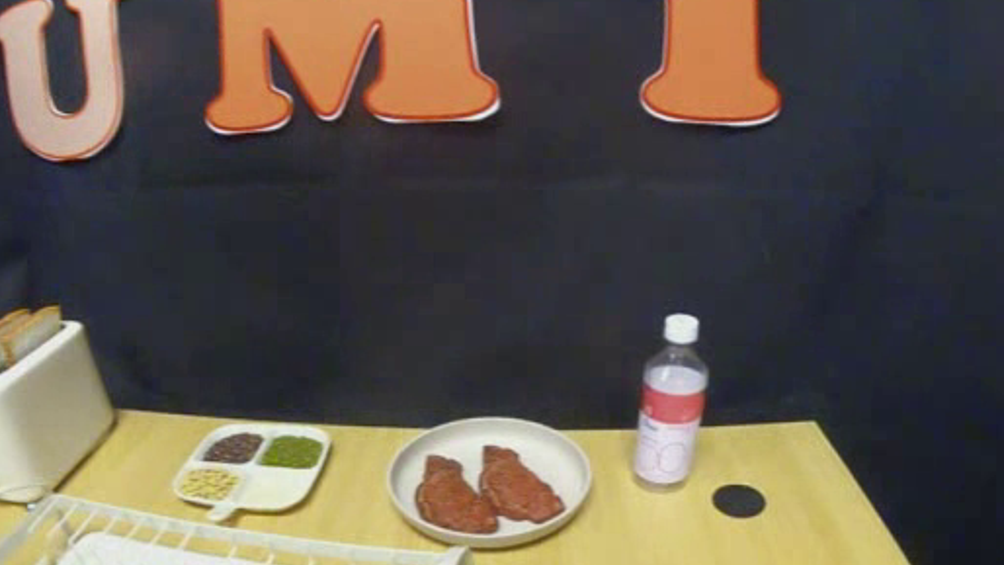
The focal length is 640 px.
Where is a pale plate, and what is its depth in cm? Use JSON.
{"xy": [411, 460], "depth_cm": 61.9}
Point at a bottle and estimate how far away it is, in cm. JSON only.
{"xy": [672, 403], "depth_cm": 52.0}
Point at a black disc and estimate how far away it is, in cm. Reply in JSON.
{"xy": [739, 503], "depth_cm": 52.3}
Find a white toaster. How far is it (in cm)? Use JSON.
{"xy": [26, 407], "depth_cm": 54.0}
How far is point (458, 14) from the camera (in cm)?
57.8
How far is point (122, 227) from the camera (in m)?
0.77
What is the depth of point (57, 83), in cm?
69.5
